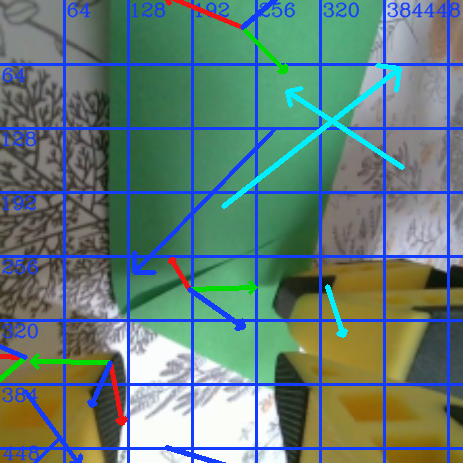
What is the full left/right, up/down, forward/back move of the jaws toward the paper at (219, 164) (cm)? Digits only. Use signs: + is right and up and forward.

0.5, 4.3, 3.3

